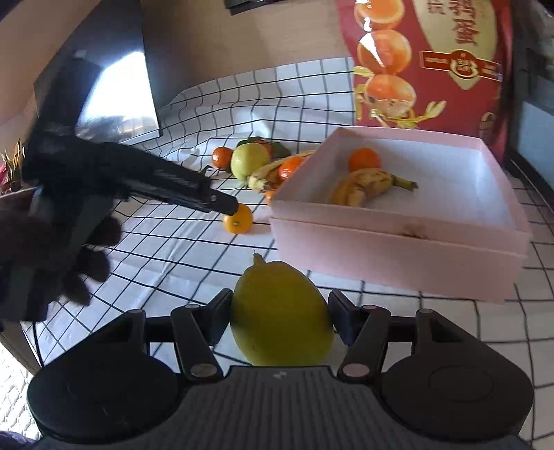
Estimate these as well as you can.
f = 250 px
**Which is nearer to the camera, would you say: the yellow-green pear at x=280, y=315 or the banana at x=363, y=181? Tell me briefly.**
The yellow-green pear is nearer.

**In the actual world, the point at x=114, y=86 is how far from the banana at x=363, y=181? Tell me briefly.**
Roughly 55.5 cm in a straight line.

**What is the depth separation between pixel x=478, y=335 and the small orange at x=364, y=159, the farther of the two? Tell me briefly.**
Looks like 17.1 cm.

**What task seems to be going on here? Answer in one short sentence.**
The gripper seems to be picking up fruit to put in the box.

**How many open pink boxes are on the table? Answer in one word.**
One

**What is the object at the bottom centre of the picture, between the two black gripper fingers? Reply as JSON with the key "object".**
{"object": "yellow-green fruit"}

